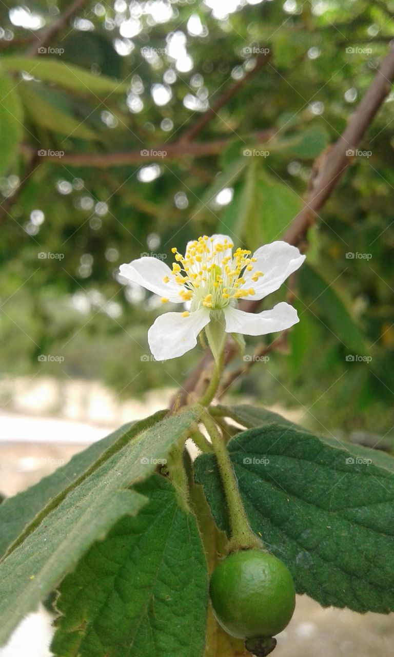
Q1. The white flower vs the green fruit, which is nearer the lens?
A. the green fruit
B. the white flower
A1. A. the green fruit

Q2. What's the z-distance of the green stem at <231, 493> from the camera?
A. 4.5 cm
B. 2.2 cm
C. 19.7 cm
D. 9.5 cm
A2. D. 9.5 cm

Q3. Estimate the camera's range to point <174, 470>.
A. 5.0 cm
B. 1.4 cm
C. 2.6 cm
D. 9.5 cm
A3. D. 9.5 cm

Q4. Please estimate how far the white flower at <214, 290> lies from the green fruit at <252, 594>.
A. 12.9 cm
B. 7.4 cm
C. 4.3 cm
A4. C. 4.3 cm

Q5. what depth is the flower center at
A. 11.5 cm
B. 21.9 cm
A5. A. 11.5 cm

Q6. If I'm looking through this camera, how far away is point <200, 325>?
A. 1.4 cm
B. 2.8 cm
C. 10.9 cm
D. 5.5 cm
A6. C. 10.9 cm

